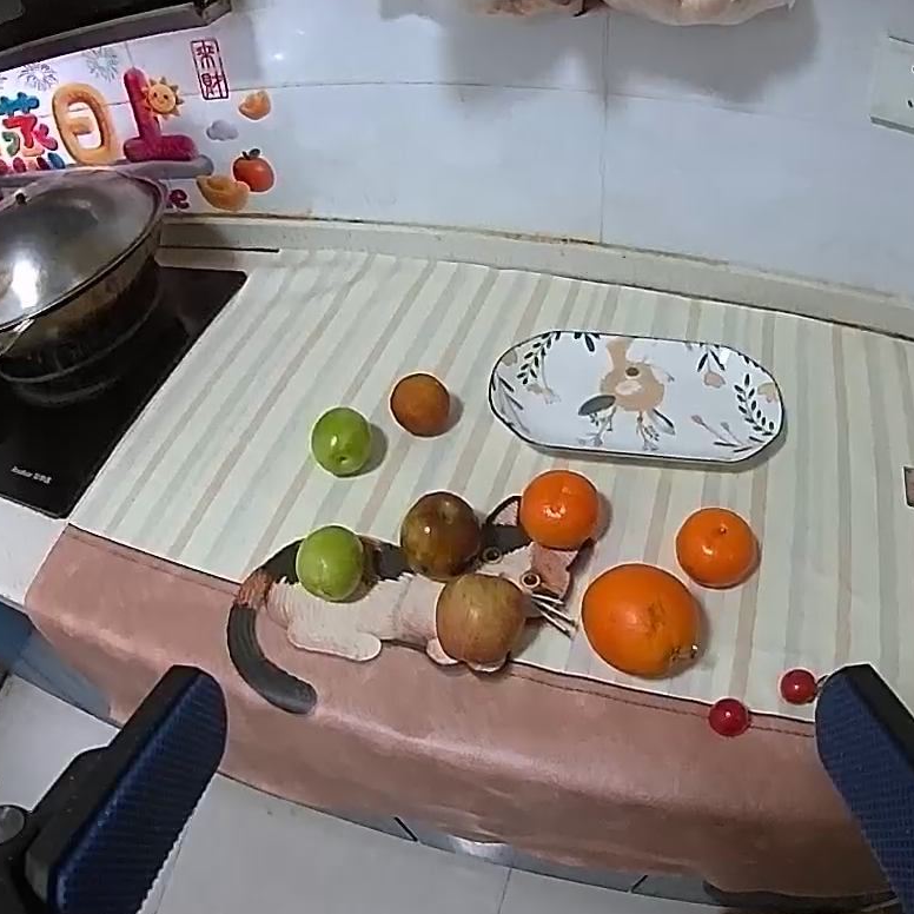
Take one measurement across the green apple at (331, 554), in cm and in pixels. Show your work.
Actual span ≈ 5.7 cm
Edge pixels: (331, 525), (331, 600)
Span in pixels = 600 - 525 = 75 px
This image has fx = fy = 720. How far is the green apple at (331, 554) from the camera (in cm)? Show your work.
Distance = focal length × actual span / span in pixels = 720 × 5.7 / 75 = 54.7 cm
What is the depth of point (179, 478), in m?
0.652
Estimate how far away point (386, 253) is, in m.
0.874
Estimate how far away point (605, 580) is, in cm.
49.9
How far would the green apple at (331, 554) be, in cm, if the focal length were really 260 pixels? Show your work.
Distance = focal length × actual span / span in pixels = 260 × 5.7 / 75 = 19.8 cm
